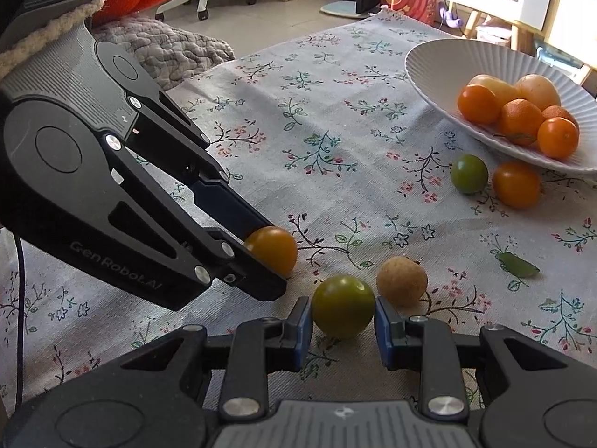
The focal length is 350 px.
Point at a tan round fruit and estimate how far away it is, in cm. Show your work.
Location: (401, 281)
Opposite edges: (376, 279), (426, 290)
Apparent size = √((426 − 376)² + (290 − 279)²) = 51 px
True size ≈ 2.6 cm
Distance from the camera = focal length × true size / apparent size = 350 × 2.6 / 51 = 17.8 cm
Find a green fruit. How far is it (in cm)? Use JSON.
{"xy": [343, 306], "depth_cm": 13.4}
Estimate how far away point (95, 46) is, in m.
0.110
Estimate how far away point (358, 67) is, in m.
0.337
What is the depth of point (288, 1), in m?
1.538
